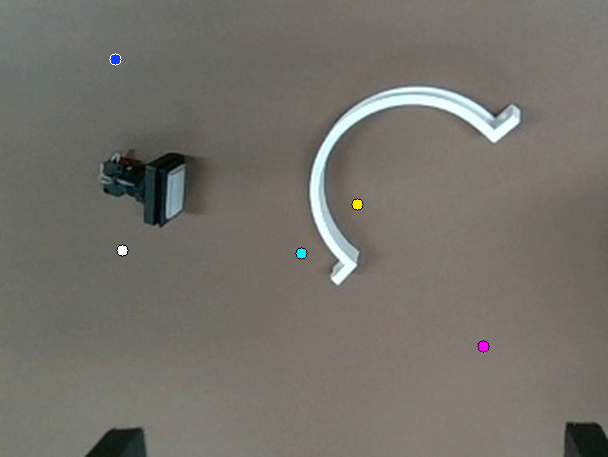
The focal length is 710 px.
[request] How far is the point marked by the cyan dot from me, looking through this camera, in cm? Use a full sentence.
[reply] From where the picture was taken, the point marked by the cyan dot is about 59.3 cm away.
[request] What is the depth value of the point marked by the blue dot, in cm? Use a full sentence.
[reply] From the lens, the point marked by the blue dot is about 54.9 cm away.
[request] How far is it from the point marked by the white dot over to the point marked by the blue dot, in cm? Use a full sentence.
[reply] The point marked by the blue dot lies at a distance from the point marked by the white dot of about 16.3 cm.
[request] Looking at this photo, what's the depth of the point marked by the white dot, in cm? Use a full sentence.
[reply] Looking through the camera, the point marked by the white dot is about 62.1 cm away.
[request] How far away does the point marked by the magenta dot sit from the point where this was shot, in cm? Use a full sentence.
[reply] The z-distance from the camera to the point marked by the magenta dot is 60.1 cm.
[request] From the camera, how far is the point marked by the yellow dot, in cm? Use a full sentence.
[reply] The point marked by the yellow dot is at a depth of 56.4 cm.
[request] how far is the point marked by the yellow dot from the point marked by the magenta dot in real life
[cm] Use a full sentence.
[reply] Measured point to point, the point marked by the magenta dot and the point marked by the yellow dot are 16.8 cm apart.
